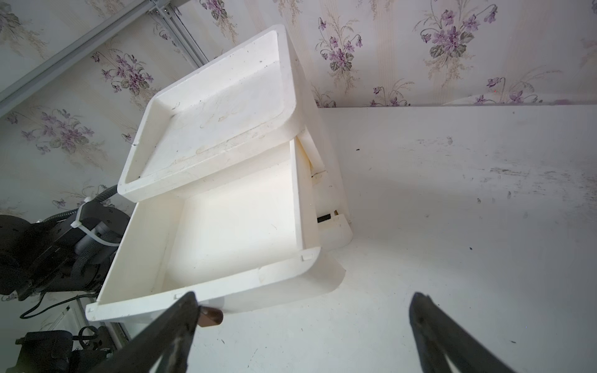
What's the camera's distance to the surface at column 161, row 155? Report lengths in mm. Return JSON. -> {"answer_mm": 307}
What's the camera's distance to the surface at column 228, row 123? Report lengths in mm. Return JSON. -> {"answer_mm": 276}
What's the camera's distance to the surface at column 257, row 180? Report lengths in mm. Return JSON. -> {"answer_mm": 302}
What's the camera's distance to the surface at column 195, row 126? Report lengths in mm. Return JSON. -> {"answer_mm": 317}
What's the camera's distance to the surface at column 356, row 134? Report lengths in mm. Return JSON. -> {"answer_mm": 525}
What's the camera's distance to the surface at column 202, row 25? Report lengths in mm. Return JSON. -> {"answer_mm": 659}
